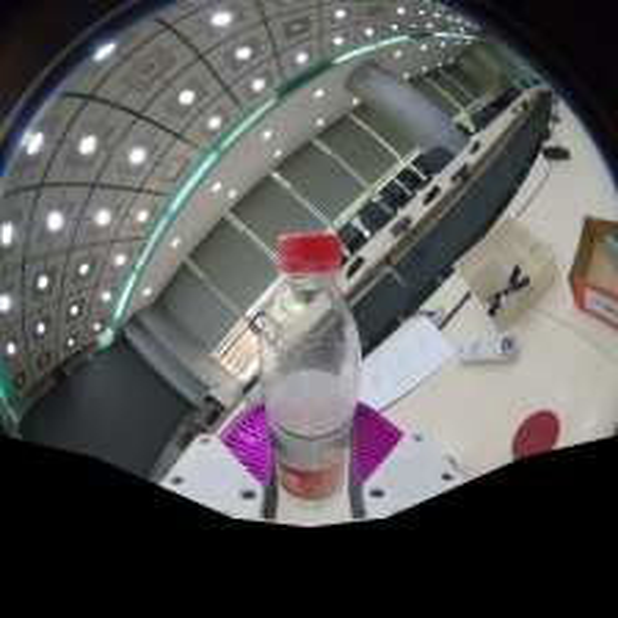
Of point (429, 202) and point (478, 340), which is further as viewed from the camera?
point (429, 202)

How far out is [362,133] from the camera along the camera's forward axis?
4698 mm

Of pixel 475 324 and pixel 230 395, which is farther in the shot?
pixel 230 395

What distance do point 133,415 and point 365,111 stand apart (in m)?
8.46

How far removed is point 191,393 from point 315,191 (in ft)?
16.79

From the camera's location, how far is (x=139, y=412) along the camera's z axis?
125.20 inches

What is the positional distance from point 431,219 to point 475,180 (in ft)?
2.08

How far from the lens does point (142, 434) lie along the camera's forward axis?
114.76 inches

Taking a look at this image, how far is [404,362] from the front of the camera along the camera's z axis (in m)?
0.58

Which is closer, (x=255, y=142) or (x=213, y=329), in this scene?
(x=255, y=142)

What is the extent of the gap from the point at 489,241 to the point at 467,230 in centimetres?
145.0

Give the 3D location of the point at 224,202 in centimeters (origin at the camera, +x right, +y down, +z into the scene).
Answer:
(-170.0, -208.3, 425.6)

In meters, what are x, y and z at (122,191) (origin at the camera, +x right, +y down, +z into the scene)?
(-1.886, -1.165, 1.614)

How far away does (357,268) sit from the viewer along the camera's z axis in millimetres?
1888

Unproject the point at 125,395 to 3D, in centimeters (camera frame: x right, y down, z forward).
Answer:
(-334.8, 159.7, 313.9)

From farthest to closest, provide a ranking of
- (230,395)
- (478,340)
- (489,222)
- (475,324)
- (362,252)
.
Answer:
(230,395)
(362,252)
(489,222)
(475,324)
(478,340)

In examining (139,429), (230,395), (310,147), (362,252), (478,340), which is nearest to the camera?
(478,340)

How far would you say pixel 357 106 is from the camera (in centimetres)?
437.7

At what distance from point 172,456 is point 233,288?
3.86 metres

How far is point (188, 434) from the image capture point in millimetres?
3864

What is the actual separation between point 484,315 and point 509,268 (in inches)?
5.08

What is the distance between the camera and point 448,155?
7.611ft

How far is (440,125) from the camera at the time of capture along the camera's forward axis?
2576 mm
